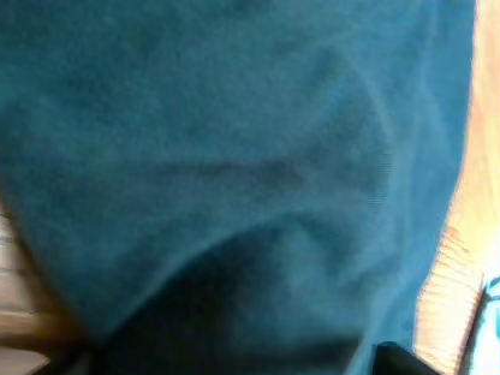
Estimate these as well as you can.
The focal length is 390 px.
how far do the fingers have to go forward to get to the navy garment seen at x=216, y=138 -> Estimated 1.8 cm.
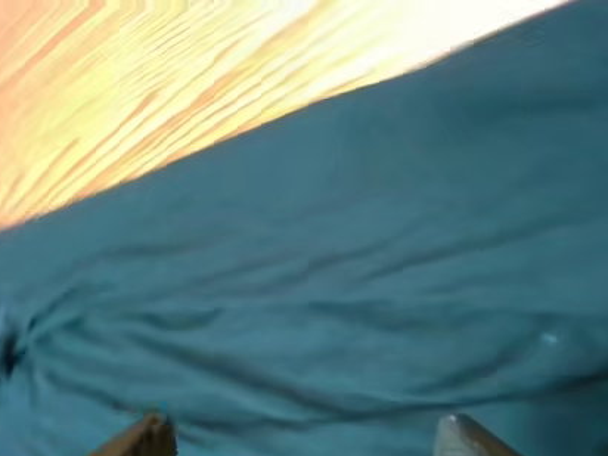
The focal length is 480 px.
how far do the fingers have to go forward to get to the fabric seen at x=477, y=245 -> Estimated 10.5 cm.
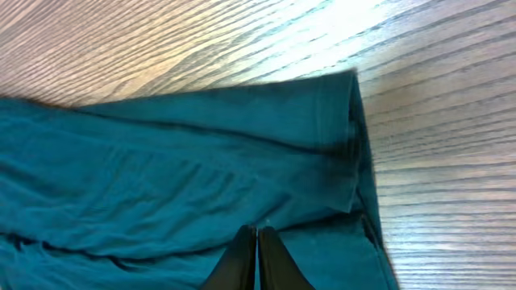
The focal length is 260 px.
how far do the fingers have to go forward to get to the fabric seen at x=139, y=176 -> Estimated 16.1 cm.
